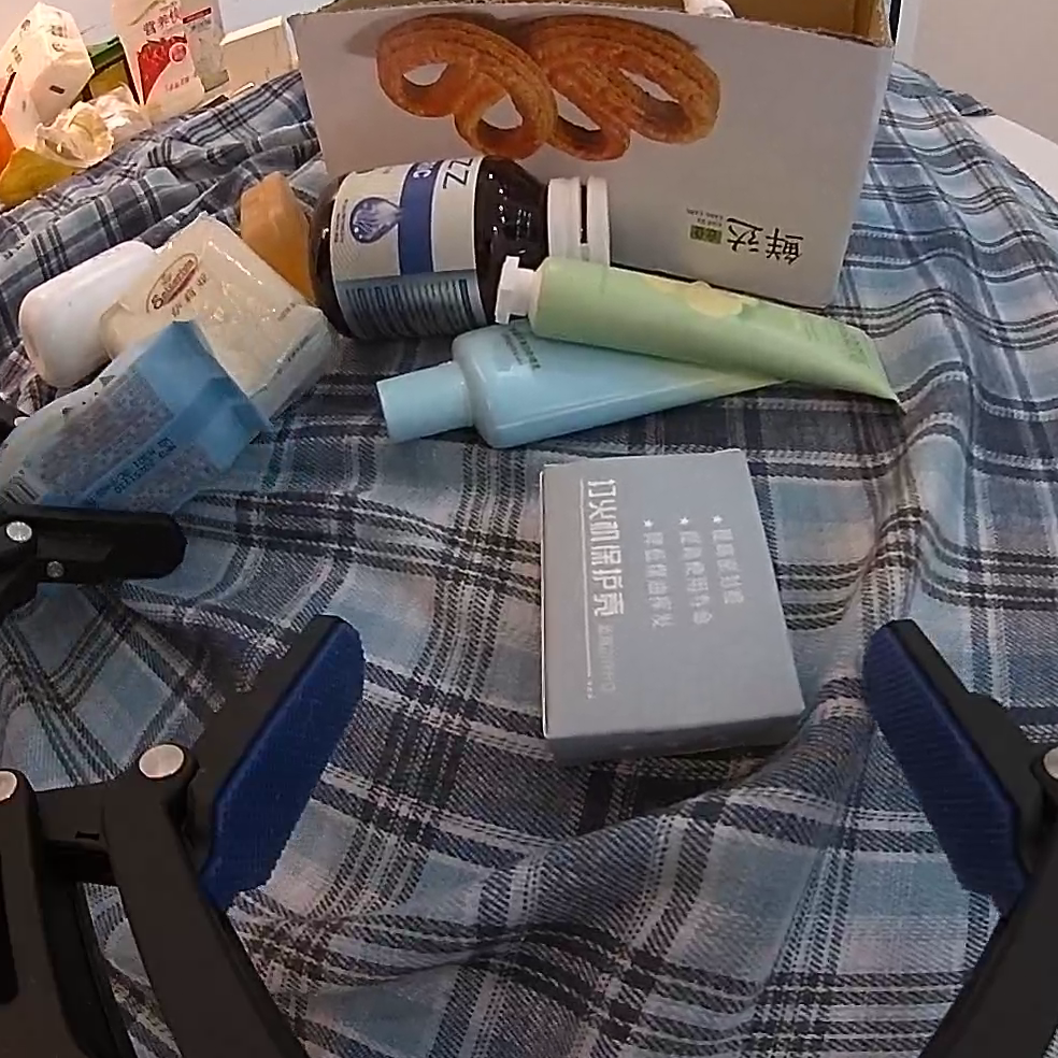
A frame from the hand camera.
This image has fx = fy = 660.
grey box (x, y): (666, 599)
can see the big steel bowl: No
